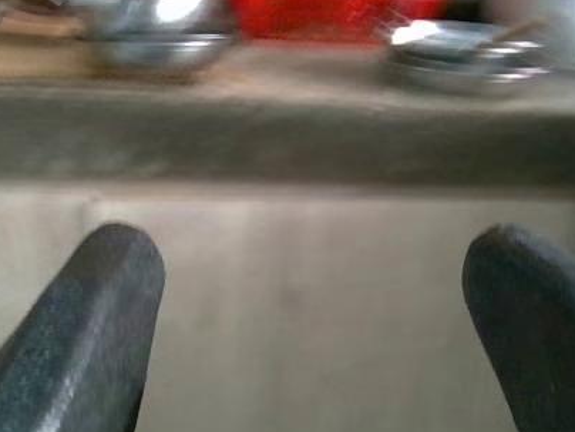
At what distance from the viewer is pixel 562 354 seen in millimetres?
77

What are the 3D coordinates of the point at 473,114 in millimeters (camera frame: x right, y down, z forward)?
(175, -96, 552)

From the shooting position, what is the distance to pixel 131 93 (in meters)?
0.512

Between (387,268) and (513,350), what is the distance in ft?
1.701

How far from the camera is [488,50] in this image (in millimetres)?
584

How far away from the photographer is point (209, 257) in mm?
574

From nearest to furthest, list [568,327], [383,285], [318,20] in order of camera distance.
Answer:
[568,327]
[383,285]
[318,20]

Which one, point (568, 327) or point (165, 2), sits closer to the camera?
point (568, 327)

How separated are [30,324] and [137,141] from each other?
47.4 centimetres

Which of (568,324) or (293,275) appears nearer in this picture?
(568,324)

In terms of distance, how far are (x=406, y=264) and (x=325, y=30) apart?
402 millimetres

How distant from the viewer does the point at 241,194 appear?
55.4cm

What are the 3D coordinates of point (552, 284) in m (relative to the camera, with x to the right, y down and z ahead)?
(0.036, 0.009, 0.081)

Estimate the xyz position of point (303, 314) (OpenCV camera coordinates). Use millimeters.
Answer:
(16, 102, 613)

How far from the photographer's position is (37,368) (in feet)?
0.203

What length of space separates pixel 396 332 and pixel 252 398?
17.3 cm

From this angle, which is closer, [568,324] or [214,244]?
[568,324]

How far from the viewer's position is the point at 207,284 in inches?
23.04

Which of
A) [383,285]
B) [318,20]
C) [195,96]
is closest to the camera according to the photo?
[195,96]

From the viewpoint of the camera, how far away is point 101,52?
534 millimetres

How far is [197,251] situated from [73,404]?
51.4 cm

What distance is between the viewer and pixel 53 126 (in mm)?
509

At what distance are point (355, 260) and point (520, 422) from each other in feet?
1.667
